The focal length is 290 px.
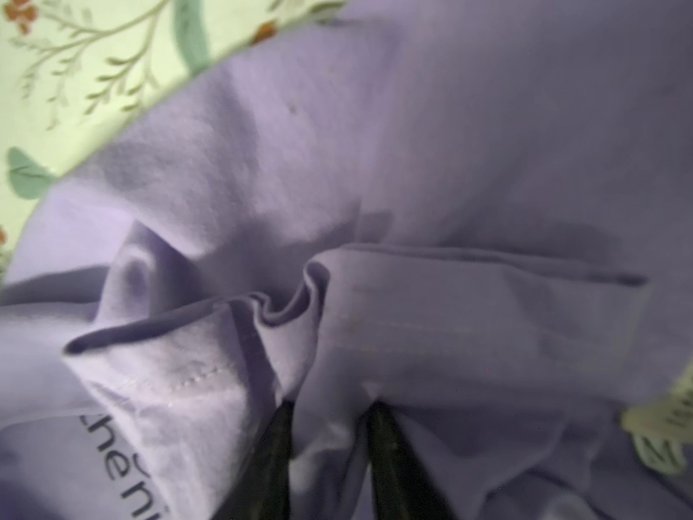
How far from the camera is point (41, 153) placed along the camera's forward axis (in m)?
0.10

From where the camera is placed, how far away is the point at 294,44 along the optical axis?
79mm

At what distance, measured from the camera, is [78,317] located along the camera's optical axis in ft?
0.33

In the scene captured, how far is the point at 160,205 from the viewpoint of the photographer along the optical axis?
8.9cm

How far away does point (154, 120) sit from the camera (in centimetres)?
9.0

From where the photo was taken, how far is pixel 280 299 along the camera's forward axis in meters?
0.10

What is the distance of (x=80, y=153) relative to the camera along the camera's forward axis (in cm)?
10.1

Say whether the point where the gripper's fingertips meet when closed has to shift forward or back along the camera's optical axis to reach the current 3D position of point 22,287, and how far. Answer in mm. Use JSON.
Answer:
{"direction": "forward", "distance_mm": 18}

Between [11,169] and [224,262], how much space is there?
0.10 metres

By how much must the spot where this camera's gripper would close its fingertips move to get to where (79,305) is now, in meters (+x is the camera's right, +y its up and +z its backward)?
(-0.093, 0.033, -0.008)

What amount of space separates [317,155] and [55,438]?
159 millimetres

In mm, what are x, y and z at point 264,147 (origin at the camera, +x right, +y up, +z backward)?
(-26, 32, -89)

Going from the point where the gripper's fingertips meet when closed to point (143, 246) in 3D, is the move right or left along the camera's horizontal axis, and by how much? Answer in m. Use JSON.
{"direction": "left", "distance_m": 0.060}

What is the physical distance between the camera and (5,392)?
0.374 feet

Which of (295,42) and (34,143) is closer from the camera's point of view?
(295,42)

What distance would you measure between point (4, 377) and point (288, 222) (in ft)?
0.43

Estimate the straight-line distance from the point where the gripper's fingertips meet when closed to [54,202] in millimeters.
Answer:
118

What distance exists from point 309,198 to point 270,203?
0.043 ft

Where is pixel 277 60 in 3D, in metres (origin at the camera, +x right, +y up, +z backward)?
(-0.020, 0.053, -0.080)

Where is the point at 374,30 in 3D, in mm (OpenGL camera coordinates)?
(7, 56, -76)

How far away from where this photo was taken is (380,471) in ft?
0.24

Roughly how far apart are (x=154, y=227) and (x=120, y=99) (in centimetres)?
4.4

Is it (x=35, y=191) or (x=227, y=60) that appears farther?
(x=35, y=191)

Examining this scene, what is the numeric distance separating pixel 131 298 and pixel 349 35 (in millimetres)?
98
